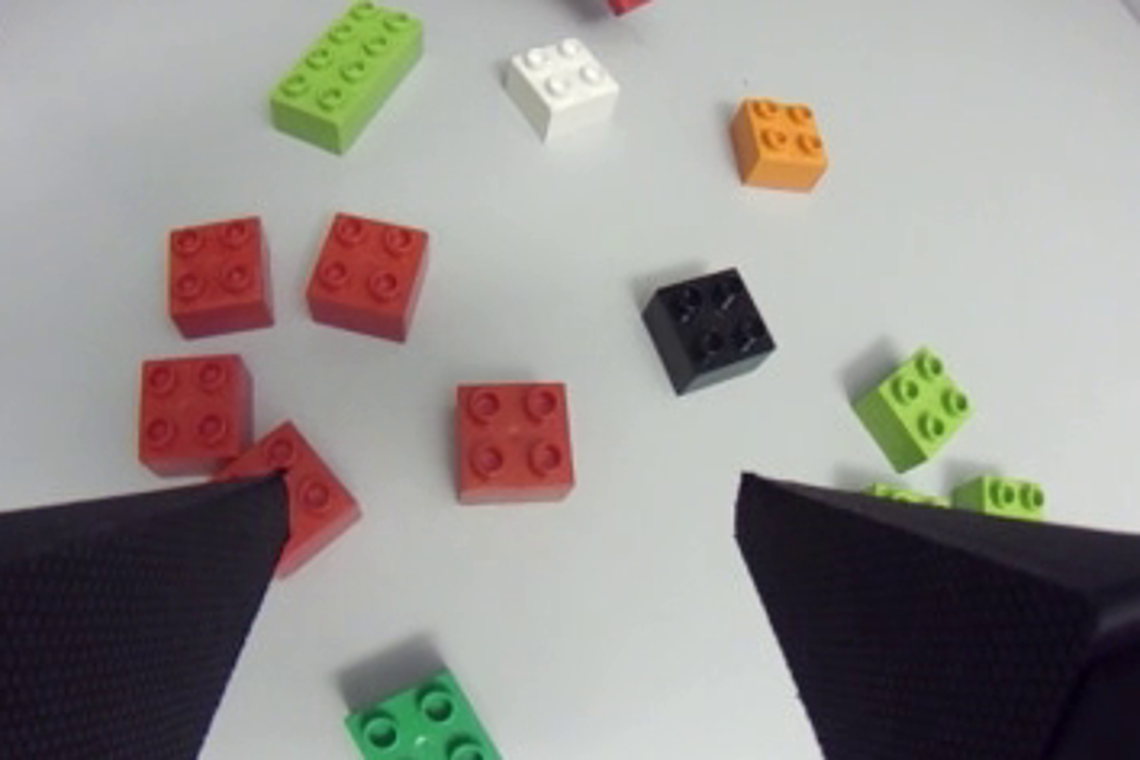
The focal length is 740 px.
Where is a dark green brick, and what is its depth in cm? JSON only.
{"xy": [429, 735], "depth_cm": 16.1}
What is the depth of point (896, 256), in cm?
27.5
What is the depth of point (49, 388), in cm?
20.7
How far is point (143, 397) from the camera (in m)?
0.192
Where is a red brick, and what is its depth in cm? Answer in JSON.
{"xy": [510, 442], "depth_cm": 20.1}
